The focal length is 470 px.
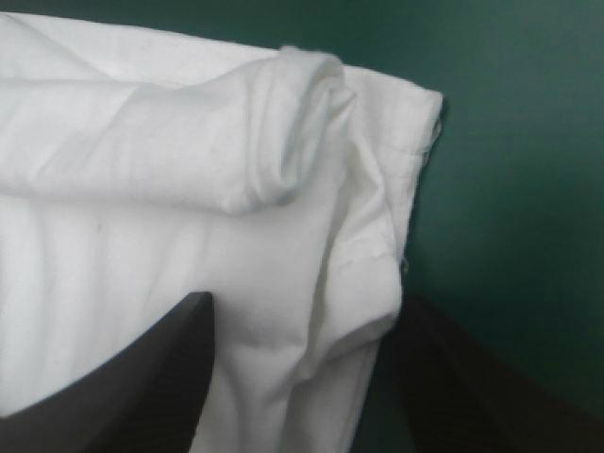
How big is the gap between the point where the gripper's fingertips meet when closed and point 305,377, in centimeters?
1.4

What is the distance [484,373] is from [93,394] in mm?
65

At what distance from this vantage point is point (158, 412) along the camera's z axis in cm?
8.1

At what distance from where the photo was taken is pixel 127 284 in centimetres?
14.7

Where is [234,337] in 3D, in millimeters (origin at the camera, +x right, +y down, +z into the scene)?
(-18, 36, 126)

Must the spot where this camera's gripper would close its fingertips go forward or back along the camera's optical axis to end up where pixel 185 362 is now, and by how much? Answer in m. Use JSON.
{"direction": "back", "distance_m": 0.026}

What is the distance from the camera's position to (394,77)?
12.2 cm

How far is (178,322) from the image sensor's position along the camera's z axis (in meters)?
0.100

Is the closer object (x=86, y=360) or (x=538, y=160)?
(x=538, y=160)

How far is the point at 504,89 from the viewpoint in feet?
0.382

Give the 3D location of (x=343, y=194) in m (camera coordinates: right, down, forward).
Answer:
(0.011, -0.003, 0.122)

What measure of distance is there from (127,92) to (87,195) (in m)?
0.036

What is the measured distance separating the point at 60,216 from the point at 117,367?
0.098m

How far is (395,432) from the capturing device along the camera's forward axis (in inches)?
5.02

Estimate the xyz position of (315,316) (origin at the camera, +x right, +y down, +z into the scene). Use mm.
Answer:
(4, 29, 121)

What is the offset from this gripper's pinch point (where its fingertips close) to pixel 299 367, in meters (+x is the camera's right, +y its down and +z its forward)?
(-0.002, 0.011, 0.002)

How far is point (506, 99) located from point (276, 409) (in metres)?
0.100

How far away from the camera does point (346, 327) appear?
0.119 metres

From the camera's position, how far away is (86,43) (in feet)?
0.587

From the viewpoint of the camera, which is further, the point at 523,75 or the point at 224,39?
the point at 224,39

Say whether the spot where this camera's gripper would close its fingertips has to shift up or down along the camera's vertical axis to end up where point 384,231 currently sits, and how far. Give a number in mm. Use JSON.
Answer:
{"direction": "up", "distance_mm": 25}

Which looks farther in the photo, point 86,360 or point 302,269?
point 86,360

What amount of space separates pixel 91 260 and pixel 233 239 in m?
0.059

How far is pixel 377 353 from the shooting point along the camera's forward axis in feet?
0.425

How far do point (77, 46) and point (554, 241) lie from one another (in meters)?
0.176
